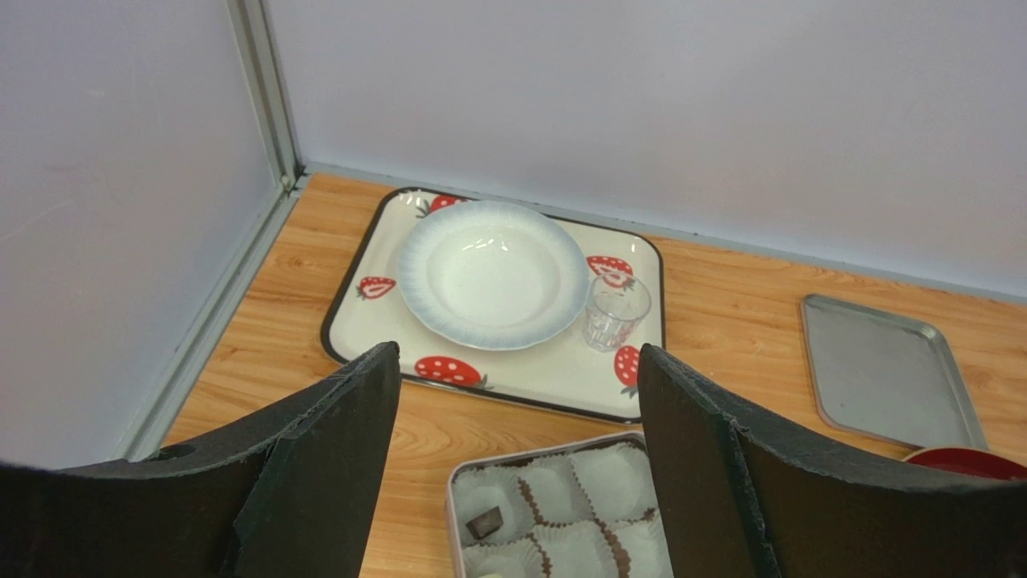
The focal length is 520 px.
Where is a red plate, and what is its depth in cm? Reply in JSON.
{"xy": [964, 460], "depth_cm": 53.1}
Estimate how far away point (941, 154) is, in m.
0.593
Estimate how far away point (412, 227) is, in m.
0.632
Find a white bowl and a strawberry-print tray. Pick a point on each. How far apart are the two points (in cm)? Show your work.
White bowl: at (493, 270), depth ≈ 59.7 cm
Strawberry-print tray: at (558, 376), depth ≈ 54.1 cm
Gap across the image ≈ 13.2 cm
Depth gap = 59.7 - 54.1 = 5.6 cm
Straight-line distance = √(gap across the image² + depth gap²) = √(13.2² + 5.6²) = 14.3 cm
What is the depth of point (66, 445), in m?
0.414
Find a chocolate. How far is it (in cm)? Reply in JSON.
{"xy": [483, 527], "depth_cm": 41.7}
